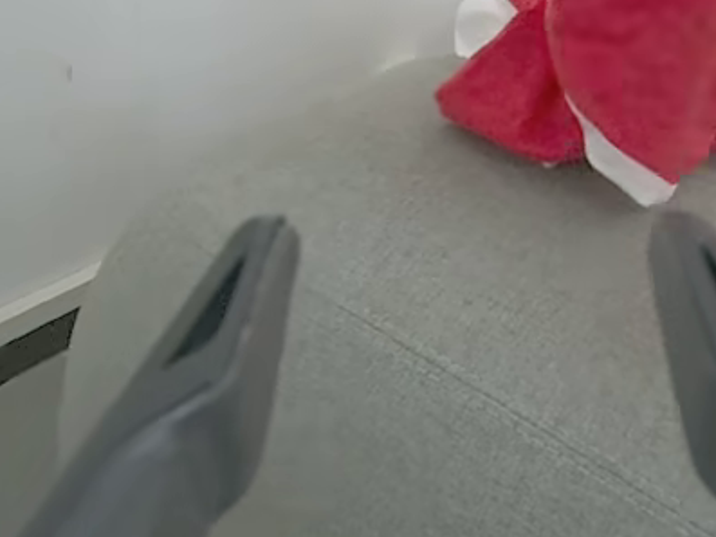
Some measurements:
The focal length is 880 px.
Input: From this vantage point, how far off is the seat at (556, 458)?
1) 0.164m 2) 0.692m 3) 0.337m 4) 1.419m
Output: 3) 0.337m
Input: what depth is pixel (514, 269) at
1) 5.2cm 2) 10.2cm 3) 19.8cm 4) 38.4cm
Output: 4) 38.4cm
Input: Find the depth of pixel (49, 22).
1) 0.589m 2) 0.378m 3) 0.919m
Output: 1) 0.589m
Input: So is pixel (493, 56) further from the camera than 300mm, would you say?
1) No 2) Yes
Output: 2) Yes
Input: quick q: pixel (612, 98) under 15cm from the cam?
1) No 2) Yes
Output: 1) No
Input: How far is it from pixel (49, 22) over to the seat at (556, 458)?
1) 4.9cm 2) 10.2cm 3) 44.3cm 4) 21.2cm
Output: 3) 44.3cm
